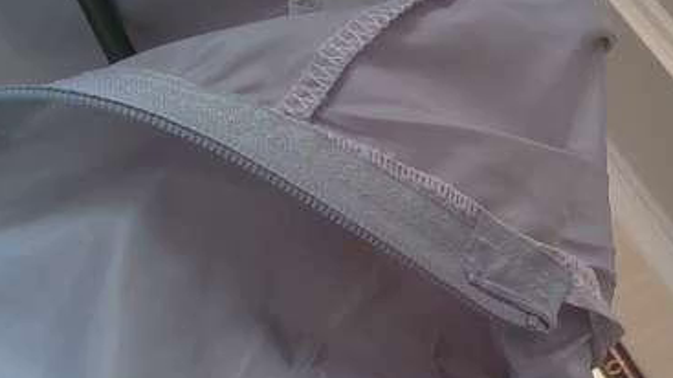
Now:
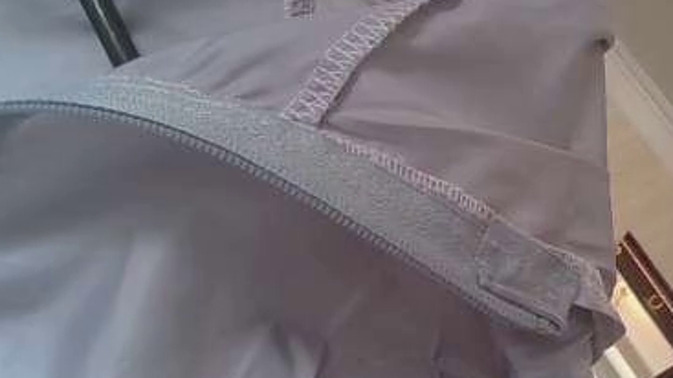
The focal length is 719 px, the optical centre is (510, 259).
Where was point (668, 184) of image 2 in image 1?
[630, 252]
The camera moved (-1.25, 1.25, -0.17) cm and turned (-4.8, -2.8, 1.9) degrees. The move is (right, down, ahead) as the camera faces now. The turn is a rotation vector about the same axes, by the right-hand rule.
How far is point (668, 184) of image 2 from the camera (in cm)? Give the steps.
Match in image 1: (630, 252)
Lens distortion: small
Corrected for the turn = (630, 252) rotated by (4.8, 2.8, -1.9) degrees = (666, 187)
Disparity in y = 187 - 184 = 3 px, too small to triangulate
Depth by eye ≈ 386.9 cm
